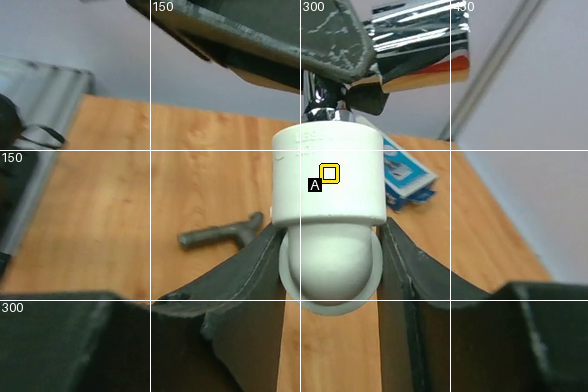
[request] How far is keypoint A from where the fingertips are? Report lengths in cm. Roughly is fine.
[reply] 5 cm
